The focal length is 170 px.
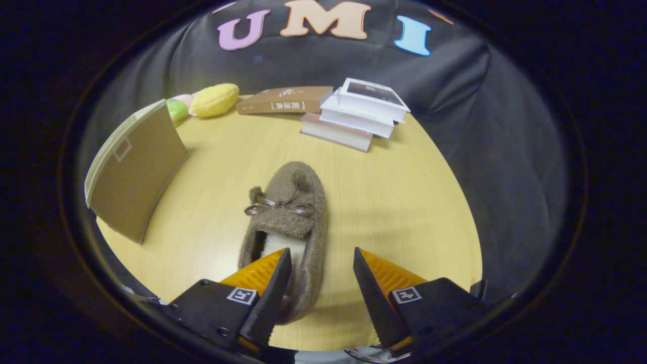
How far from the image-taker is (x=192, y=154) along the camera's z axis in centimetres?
29.5

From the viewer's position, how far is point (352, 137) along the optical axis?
0.332m

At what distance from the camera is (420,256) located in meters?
0.199

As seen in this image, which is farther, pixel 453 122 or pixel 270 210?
pixel 453 122

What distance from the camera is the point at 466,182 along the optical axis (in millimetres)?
582

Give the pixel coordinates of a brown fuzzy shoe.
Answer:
(293,201)

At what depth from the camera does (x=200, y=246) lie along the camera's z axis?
0.593ft

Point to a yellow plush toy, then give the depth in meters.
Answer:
(215, 100), 0.332 meters

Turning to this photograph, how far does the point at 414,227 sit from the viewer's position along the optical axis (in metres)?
0.229

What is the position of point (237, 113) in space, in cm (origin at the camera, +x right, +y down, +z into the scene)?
(-27.8, -26.6, 40.9)

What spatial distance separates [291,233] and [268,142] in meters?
0.258

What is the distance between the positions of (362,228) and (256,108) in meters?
0.423

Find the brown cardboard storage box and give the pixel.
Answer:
(138, 177)

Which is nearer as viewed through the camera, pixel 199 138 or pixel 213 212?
pixel 213 212

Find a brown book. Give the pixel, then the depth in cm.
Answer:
(285, 100), 34.3 cm

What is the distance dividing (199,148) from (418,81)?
842 mm

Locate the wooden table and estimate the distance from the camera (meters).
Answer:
[404, 201], 0.259 meters

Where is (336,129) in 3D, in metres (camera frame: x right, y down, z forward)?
(0.021, -0.142, 0.330)

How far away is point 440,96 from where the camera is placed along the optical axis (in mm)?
515

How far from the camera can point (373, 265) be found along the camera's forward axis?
0.111 m

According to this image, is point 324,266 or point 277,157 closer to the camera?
point 324,266

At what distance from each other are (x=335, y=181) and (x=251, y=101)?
366 mm
